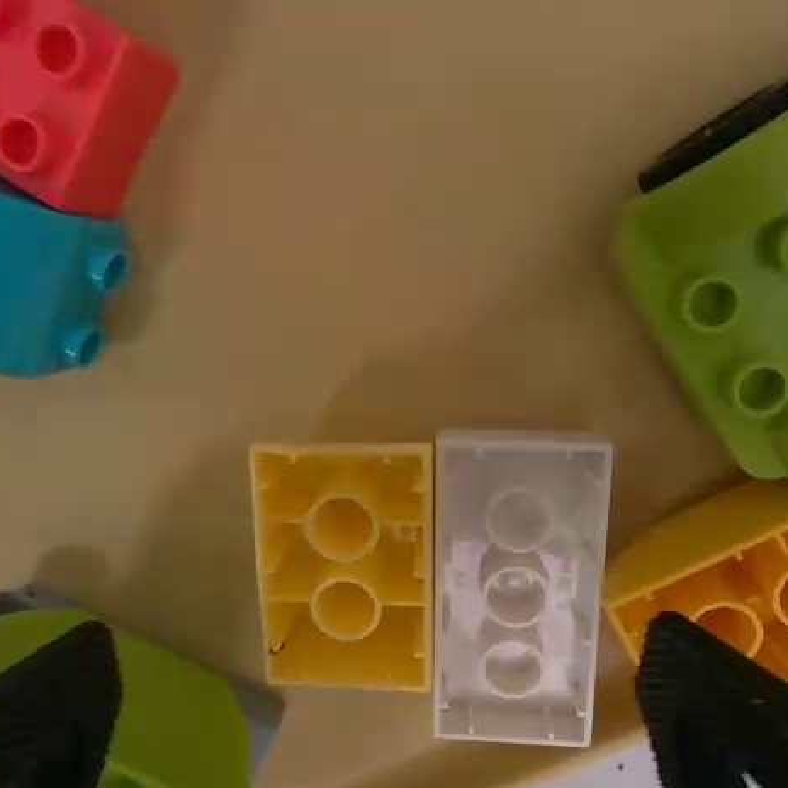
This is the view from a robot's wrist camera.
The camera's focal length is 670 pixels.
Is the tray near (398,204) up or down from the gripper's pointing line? Move up.
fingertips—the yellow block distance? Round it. About 4 cm from the yellow block.
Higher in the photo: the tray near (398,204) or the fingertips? The tray near (398,204) is higher in the photo.
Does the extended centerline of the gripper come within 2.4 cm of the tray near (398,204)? No.
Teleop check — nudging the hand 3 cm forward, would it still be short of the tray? Yes.
